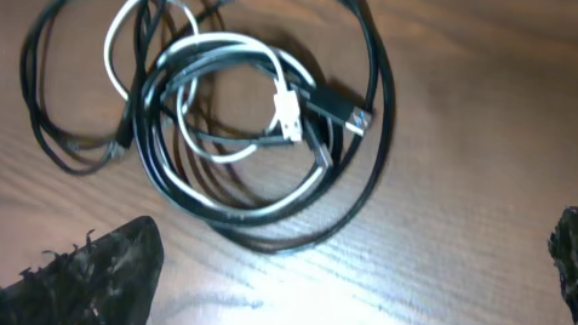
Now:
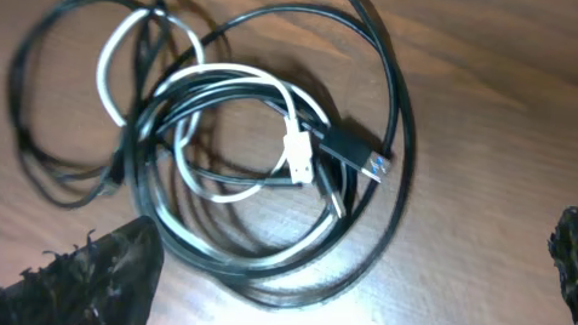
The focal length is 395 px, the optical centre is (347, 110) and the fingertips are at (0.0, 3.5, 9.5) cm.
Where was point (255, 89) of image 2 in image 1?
[246, 55]
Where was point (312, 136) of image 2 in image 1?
[299, 95]
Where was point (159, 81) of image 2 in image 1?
[159, 54]
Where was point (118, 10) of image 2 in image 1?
out of view
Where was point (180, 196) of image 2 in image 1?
[184, 158]
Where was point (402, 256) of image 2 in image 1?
[386, 201]
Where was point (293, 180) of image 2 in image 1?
[285, 137]
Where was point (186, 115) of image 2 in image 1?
[184, 82]
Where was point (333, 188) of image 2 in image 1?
[321, 143]
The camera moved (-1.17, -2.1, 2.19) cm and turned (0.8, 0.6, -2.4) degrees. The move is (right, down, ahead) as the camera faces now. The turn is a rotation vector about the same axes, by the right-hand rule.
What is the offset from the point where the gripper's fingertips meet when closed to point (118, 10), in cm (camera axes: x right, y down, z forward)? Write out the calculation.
Match in image 1: out of view, so can't triangulate
Depth by eye ≈ 27.5 cm
Right of the camera ≈ -16.2 cm
Down from the camera ≈ -7.1 cm
Offset = (right, down, depth) − fingertips = (-16.2, -7.1, 27.5) − (0.0, 3.5, 9.5) = (-16.2, -10.6, 18.0) cm
Would closing now pinch that exact spot? no
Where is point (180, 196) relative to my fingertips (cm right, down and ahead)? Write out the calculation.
Match in image 1: (184, 158)
Lens distortion: small
Without the rotation = (184, 158) rotated by (-0.8, -0.6, 2.4) degrees = (177, 157)
Parallax in y = 157 − 196 = -39 px
Pixels from centre = 157 − 110 = 47 px
Depth = (focal length × move down − pixels from centre × move ahead) ÷ parallax = (395 × (-2.1) − 47 × 2.19) ÷ (-39) = (-829.5 − 102.93) ÷ (-39) = -932.43 ÷ (-39) = 23.9 cm
Right of the camera = (x − centre x) × depth ÷ focal length = (180 − 347) × 23.9 ÷ 395 = -10.1 cm
Down from the camera = (y − centre y) × depth ÷ focal length = (196 − 110) × 23.9 ÷ 395 = 5.2 cm
Offset = (right, down, depth) − fingertips = (-10.1, 5.2, 23.9) − (0.0, 3.5, 9.5) = (-10.1, 1.7, 14.4) cm
Would closing now pinch that exact spot? no
